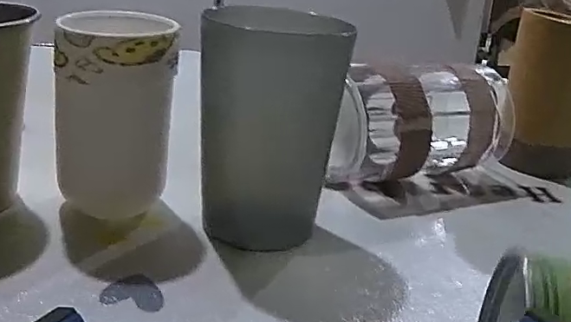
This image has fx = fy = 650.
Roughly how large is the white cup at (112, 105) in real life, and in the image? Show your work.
Physical size ≈ 11.1 cm
Opposite edges: (105, 220), (119, 11)
Size in pixels = √((119 - 105)² + (220 - 11)²) = 209 px
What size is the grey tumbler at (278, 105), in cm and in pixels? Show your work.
Physical size ≈ 12.8 cm
Opposite edges: (278, 9), (278, 250)
Size in pixels = 250 - 9 = 241 px
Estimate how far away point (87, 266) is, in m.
0.290
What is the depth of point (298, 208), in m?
0.325
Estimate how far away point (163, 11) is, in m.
1.275
